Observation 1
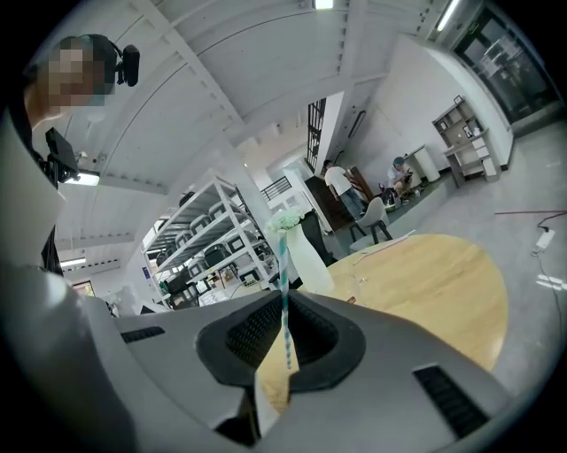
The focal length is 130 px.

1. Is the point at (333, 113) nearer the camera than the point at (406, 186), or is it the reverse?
the point at (406, 186)
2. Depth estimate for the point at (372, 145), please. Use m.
3.34 m
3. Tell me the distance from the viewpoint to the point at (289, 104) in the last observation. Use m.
1.78 m
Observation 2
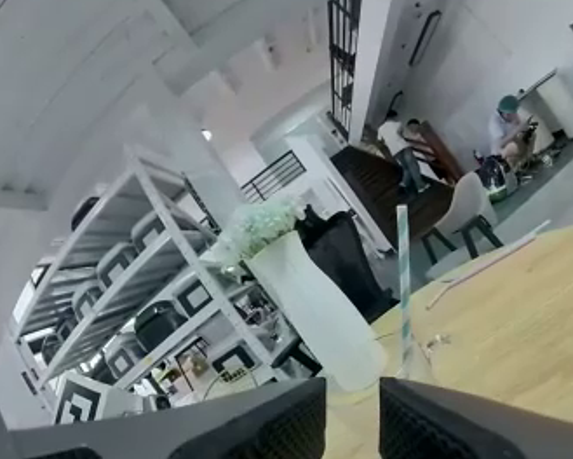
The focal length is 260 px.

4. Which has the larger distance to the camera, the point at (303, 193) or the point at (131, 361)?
the point at (303, 193)
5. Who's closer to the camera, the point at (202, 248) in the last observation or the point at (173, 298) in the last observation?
the point at (173, 298) in the last observation
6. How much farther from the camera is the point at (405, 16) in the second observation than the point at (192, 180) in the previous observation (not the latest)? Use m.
0.81 m
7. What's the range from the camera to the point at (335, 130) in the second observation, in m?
7.31 m
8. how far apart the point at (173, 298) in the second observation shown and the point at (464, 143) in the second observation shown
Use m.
5.08 m
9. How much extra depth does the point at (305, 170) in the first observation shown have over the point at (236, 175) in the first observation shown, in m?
5.26 m
